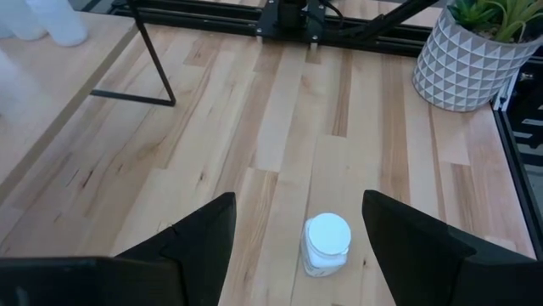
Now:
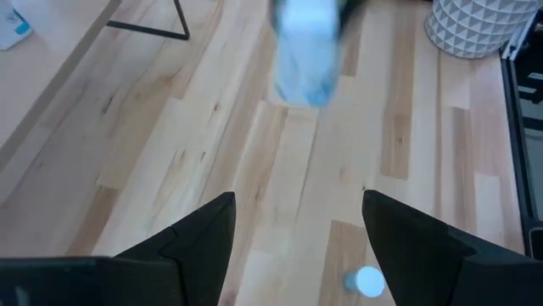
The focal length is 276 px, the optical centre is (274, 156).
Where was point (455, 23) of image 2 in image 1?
[441, 79]
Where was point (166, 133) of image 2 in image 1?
[148, 208]
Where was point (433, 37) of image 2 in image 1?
[422, 92]
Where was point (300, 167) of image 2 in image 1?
[293, 240]
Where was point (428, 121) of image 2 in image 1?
[427, 180]
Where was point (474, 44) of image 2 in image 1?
[464, 99]
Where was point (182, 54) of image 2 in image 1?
[168, 121]
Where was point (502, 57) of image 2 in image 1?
[494, 108]
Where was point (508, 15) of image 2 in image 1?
[494, 72]
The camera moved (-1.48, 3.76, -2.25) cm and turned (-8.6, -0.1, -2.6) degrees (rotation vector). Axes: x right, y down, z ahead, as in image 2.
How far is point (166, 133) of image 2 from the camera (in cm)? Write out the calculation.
Match in image 1: (148, 208)
Lens distortion: small
Without the rotation = (148, 208) rotated by (8.6, 0.1, 2.6) degrees = (149, 160)
Parallax in y = 160 - 133 = 27 px
Pixels from centre = 160 - 156 = 4 px
Depth = (focal length × move down - pixels from centre × move ahead) / parallax = (276 × 3.76 - 4 × (-2.25)) / 27 = (1037.76 - (-9)) / 27 = 1046.76 / 27 = 38.8 cm
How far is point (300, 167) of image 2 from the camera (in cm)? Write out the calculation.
Match in image 1: (293, 240)
Lens distortion: small
Without the rotation = (293, 240) rotated by (8.6, 0.1, 2.6) degrees = (290, 197)
Parallax in y = 197 - 167 = 30 px
Pixels from centre = 197 - 156 = 41 px
Depth = (focal length × move down - pixels from centre × move ahead) / parallax = (276 × 3.76 - 41 × (-2.25)) / 30 = (1037.76 - (-92.25)) / 30 = 1130.01 / 30 = 37.7 cm
